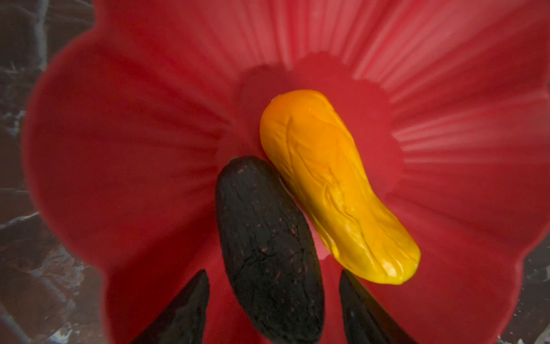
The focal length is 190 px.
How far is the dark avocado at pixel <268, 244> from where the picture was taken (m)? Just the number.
0.085
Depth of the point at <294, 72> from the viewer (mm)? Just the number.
128
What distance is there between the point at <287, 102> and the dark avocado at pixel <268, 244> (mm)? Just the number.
63
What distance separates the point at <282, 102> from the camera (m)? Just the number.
0.096
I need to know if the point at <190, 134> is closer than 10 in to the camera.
Yes.
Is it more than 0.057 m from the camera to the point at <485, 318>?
Yes.
